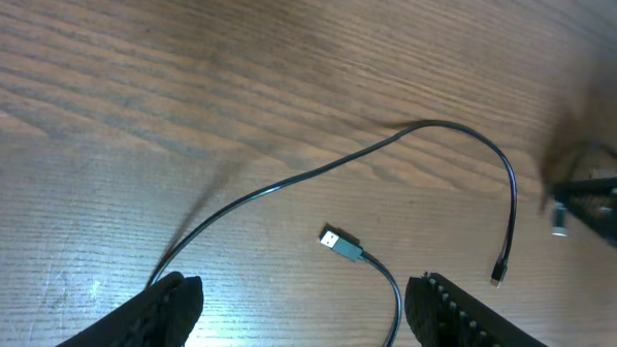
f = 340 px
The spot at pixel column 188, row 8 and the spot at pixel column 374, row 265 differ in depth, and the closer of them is the spot at pixel column 188, row 8.
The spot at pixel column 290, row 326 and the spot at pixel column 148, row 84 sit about 0.221 m from each other.
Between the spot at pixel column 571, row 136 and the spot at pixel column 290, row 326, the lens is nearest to the spot at pixel column 290, row 326.
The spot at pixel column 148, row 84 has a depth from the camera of 0.228 m.
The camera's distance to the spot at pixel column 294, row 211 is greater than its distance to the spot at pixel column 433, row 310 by 0.190 m.
